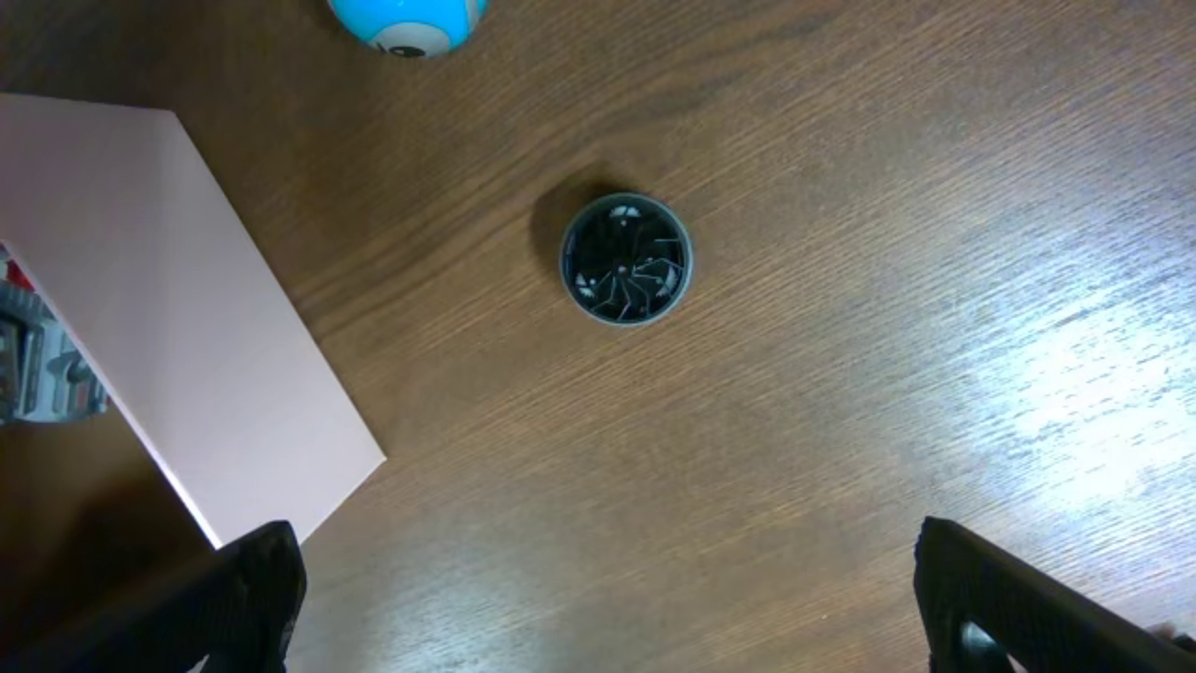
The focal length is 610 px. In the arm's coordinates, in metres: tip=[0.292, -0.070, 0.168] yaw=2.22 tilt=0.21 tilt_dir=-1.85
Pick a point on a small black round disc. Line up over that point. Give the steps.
Small black round disc: pixel (626, 258)
Spot straight below the gripper: (644, 322)
Error right in the image ≈ -0.007 m
Error up in the image ≈ 0.025 m
Image right, in the arm's axes = (cos(yaw), sin(yaw)) = (cos(2.22), sin(2.22)) = (-0.605, 0.797)
Image up, in the arm's axes = (-sin(yaw), cos(yaw)) = (-0.797, -0.605)
Move = error right × image right + error up × image up = -0.007 × (-0.605, 0.797) + 0.025 × (-0.797, -0.605) = (-0.016, -0.021) m
Goal = tip + move = (0.292, -0.070) + (-0.016, -0.021) = (0.276, -0.091) m
Distance to move = √((-0.016)² + (-0.021)²) = 0.026 m
Lined up already (within 0.02 m)? 0.026 ≥ 0.02, so no
